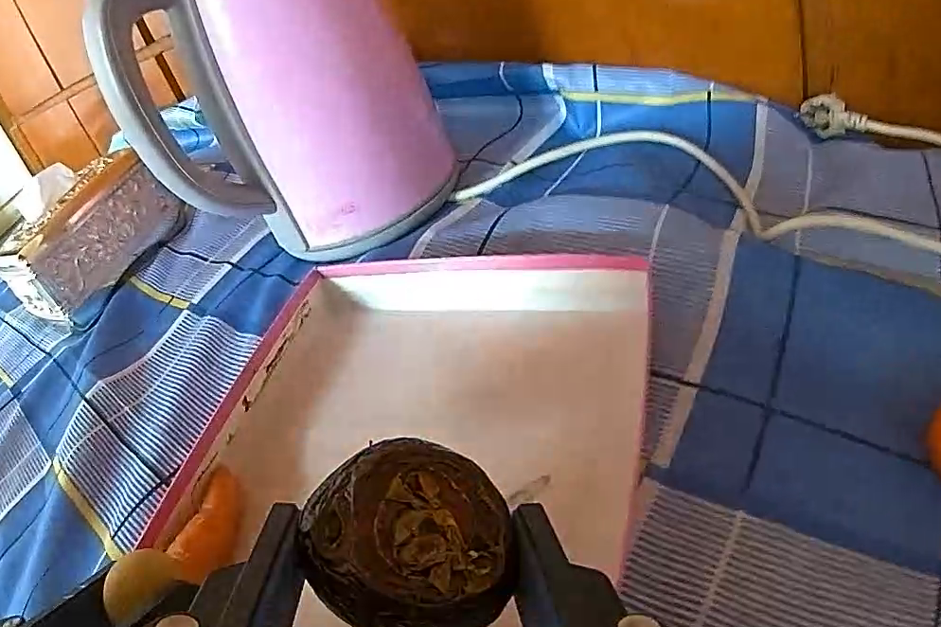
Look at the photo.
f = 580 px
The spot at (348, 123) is 8.5 cm above the tabletop.
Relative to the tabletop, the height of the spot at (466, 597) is 11.0 cm.
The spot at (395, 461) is 11.9 cm above the tabletop.
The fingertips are 9.5 cm off the tabletop.
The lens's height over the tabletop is 20.8 cm.
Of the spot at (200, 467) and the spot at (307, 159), the spot at (307, 159) is higher.
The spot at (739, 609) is 0.0 cm above the tabletop.
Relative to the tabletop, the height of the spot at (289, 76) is 12.7 cm.
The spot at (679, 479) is 0.0 cm above the tabletop.
